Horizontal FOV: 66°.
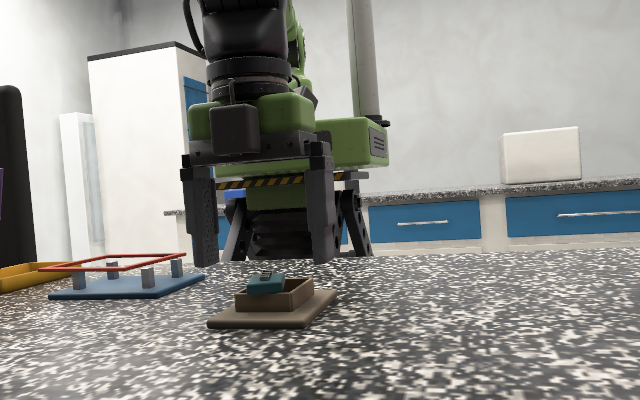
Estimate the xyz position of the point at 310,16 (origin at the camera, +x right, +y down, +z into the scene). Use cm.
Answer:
(-9.7, -186.7, 504.9)

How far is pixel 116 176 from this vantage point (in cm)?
466.6

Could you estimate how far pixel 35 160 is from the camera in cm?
437.4

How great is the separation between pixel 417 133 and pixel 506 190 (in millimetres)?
1804

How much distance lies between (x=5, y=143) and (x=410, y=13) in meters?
4.448

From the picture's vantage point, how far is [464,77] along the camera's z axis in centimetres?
466.9

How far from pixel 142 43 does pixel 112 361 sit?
5.904m

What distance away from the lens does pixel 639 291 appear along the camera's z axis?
0.392 meters

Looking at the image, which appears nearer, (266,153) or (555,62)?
(266,153)

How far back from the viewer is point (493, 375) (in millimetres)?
252

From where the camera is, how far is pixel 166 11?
216.43 inches

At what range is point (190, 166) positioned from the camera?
41.3cm

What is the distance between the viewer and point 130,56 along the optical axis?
4.560 metres

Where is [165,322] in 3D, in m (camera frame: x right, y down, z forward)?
(-0.128, 0.102, 0.411)

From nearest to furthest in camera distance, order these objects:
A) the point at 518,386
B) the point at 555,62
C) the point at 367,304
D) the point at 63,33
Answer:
the point at 518,386 → the point at 367,304 → the point at 555,62 → the point at 63,33

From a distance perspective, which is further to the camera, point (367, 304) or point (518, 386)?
point (367, 304)

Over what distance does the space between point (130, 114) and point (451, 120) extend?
3.007 metres

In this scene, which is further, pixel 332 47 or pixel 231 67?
pixel 332 47

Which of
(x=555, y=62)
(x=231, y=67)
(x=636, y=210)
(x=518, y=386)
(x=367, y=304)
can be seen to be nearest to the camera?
(x=518, y=386)

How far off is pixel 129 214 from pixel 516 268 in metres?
4.582

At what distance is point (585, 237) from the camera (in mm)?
3094

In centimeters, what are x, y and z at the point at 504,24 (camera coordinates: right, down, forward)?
(169.1, -160.9, 455.0)

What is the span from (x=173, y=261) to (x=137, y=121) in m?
4.342
